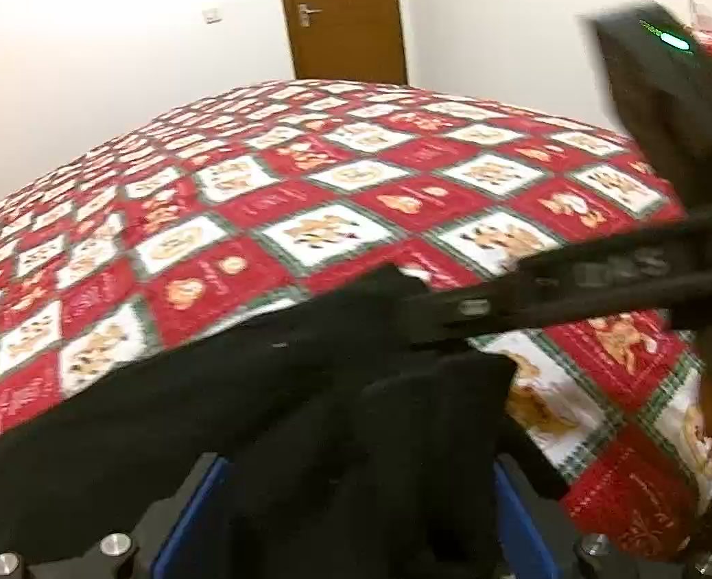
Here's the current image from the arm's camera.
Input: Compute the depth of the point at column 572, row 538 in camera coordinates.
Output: Its depth is about 2.6 in.
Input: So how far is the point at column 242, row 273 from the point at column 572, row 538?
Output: They're about 10.1 in apart.
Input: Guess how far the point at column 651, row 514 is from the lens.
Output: About 5.5 in from the camera.
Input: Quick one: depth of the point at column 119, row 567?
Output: 2.2 in.
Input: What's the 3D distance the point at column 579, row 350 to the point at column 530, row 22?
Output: The distance is about 89.2 in.
